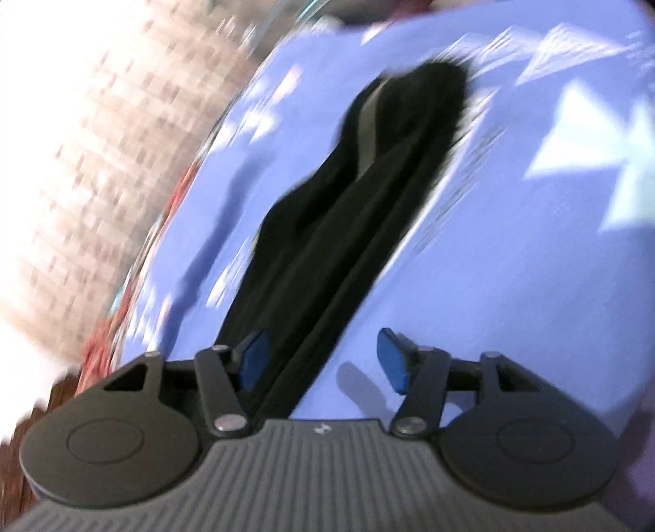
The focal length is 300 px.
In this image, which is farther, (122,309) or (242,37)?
(122,309)

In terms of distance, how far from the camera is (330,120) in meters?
0.466

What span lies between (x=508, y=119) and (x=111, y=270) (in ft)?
5.310

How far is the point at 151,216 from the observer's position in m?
1.249

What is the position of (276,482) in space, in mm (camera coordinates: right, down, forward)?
(-7, 37, 41)

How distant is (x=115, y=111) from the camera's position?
3.185ft

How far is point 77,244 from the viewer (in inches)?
45.19

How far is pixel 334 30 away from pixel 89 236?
1.353 meters

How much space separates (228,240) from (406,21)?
0.536 meters

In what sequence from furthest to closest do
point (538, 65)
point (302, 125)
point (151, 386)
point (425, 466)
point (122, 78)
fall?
point (122, 78), point (302, 125), point (538, 65), point (151, 386), point (425, 466)

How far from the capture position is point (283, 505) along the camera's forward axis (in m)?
0.037

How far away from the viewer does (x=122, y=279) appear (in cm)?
131.6

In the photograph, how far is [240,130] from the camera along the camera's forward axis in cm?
62.6

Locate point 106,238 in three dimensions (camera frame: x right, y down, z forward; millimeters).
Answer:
(-1012, -119, 1191)

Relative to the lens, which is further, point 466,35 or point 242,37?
point 242,37

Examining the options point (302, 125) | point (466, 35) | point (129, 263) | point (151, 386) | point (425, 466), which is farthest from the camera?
point (129, 263)

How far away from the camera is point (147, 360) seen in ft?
0.258

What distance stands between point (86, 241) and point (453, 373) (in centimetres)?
159.1

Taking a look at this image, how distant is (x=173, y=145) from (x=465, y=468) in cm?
140.5

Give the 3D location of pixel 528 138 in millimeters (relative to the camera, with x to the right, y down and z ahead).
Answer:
(151, -90, 171)

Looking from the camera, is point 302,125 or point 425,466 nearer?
point 425,466

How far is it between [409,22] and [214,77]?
3.226ft

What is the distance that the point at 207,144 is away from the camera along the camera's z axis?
2.837 feet
